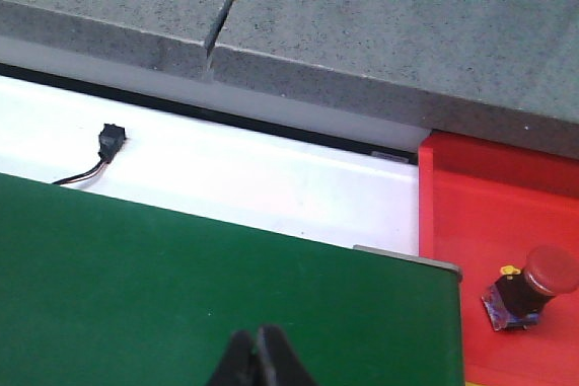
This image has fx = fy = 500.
Going by the picture alone, is the red button up or down from the red tray near column 496, row 202? One word.
Down
Would the small black connector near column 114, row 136 remain out of reach after the fingertips travel 20 centimetres straight toward it? (yes/no)
Yes
The small black connector is where the red tray near column 496, row 202 has to end up. Which way does it move, left or right?
Left
To withdraw sideways from the red button, should the gripper move to the left or to the right?
Left
